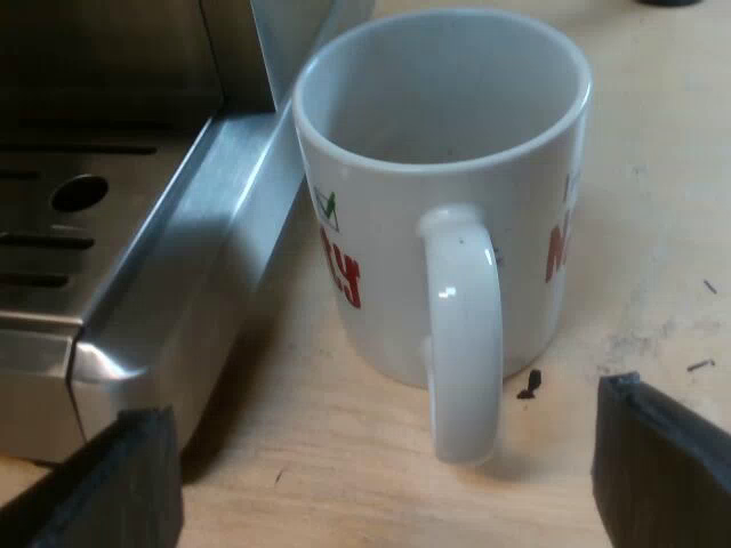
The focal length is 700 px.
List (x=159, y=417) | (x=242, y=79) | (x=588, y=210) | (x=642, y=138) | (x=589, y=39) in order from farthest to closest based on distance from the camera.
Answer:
(x=589, y=39), (x=642, y=138), (x=588, y=210), (x=242, y=79), (x=159, y=417)

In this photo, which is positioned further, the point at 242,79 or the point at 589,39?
the point at 589,39

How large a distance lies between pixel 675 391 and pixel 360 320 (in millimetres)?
105

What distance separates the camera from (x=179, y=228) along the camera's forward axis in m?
0.225

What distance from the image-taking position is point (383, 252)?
194mm

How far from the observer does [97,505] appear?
0.285ft

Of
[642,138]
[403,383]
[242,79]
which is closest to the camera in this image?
[403,383]

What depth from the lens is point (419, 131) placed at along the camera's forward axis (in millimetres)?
245

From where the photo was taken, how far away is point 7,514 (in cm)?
8.2

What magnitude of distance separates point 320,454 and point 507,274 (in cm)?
8.4

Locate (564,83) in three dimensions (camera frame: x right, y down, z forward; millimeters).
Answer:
(54, -58, 201)

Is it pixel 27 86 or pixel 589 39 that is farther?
pixel 589 39

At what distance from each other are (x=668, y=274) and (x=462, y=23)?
0.400 ft

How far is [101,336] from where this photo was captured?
0.195m

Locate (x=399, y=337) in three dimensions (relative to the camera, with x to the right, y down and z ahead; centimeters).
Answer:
(0.7, 1.6, 22.1)

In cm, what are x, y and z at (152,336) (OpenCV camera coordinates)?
(-6.3, 1.4, 19.8)

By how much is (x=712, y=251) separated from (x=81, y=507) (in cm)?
25.1

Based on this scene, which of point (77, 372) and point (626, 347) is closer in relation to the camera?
point (77, 372)

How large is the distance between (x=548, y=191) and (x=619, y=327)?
0.085 m

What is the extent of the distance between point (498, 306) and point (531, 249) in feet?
0.127

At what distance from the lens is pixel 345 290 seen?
22.2 cm

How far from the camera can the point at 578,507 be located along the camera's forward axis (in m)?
0.205

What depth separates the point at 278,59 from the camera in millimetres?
266
